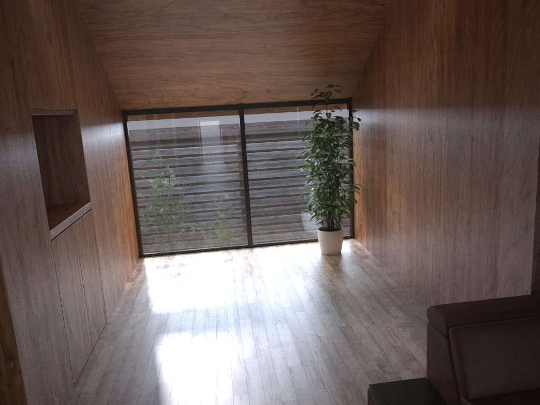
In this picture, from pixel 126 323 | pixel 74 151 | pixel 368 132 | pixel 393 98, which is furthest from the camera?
pixel 368 132

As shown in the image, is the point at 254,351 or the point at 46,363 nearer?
the point at 46,363

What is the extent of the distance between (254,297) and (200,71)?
2.09 metres

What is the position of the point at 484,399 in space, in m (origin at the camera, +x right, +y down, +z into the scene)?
(0.82, 0.77, 1.85)

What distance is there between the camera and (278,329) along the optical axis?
321cm

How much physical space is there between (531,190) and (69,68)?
111 inches

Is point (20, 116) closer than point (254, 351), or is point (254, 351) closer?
point (20, 116)

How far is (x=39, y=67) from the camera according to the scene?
2.52m

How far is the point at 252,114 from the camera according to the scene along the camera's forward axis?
492 cm

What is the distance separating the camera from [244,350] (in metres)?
2.95

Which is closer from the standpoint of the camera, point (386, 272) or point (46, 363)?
point (46, 363)

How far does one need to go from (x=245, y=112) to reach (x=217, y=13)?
140 cm

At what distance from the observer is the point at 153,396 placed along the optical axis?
2526mm

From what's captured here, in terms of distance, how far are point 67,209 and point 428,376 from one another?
2.38 metres

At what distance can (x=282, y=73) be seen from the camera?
14.6 feet

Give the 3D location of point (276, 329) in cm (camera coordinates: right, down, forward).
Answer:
(-1, 86, 321)

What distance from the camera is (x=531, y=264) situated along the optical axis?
89.4 inches

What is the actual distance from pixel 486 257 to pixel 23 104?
2575 mm

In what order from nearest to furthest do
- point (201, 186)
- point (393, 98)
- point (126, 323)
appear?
1. point (126, 323)
2. point (393, 98)
3. point (201, 186)

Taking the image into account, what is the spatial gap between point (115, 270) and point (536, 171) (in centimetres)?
314

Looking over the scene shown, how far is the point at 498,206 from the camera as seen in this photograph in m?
2.51

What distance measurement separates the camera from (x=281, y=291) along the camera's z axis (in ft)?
12.7

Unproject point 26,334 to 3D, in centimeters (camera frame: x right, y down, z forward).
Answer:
(-112, 58, 209)
